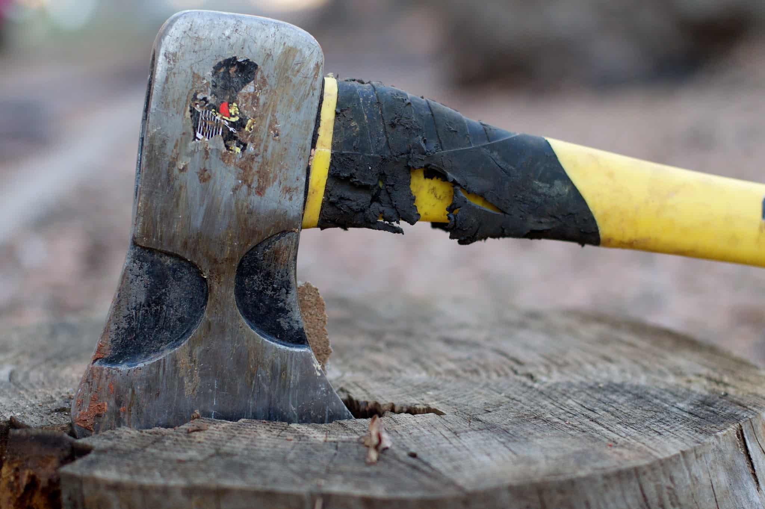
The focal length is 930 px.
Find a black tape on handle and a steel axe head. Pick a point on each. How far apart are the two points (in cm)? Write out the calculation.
Black tape on handle: pixel (451, 158), depth ≈ 36.0 cm
Steel axe head: pixel (216, 238), depth ≈ 33.8 cm
Offset in the image plane ≈ 9.3 cm
Depth offset = 36.0 - 33.8 = 2.2 cm
Total distance = √(offset in the image plane² + depth offset²) = √(9.3² + 2.2²) = 9.6 cm
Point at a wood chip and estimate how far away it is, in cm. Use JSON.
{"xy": [314, 321], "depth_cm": 38.2}
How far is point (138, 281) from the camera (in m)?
0.340
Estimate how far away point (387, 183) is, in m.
0.356
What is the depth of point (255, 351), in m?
0.348
